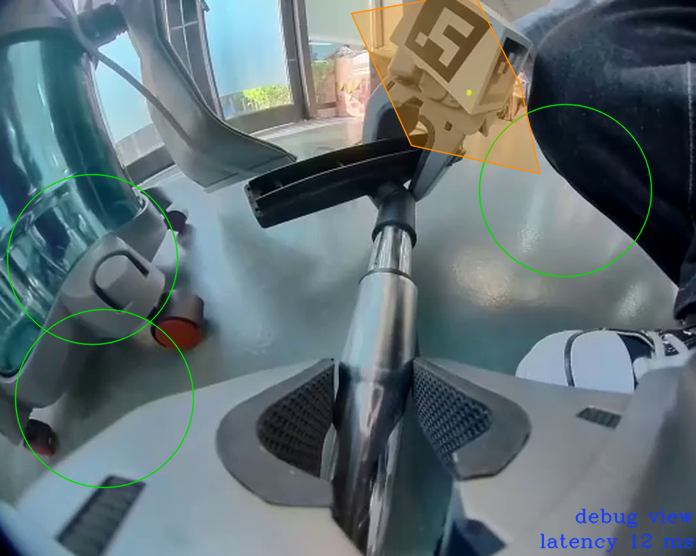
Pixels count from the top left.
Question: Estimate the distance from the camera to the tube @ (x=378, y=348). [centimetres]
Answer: 10.7 cm

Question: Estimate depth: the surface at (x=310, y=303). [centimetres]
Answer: 18.3 cm

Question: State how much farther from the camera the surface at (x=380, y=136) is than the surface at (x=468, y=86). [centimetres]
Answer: 10.1 cm

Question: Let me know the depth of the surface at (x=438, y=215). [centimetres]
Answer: 25.6 cm

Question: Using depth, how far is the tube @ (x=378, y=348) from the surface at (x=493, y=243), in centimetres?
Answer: 20.8 cm

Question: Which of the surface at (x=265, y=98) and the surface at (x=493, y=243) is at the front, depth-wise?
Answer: The surface at (x=493, y=243)

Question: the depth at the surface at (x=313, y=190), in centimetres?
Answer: 15.9 cm

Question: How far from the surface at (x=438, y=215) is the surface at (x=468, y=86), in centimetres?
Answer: 18.3 cm

